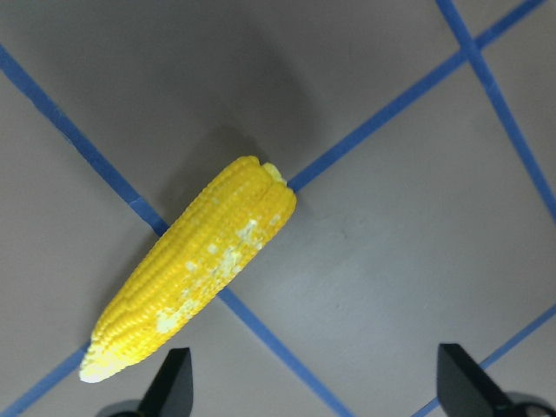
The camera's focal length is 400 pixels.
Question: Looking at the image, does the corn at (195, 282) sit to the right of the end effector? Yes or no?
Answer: No

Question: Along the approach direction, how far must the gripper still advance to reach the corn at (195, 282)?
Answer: Approx. 7.5 centimetres.

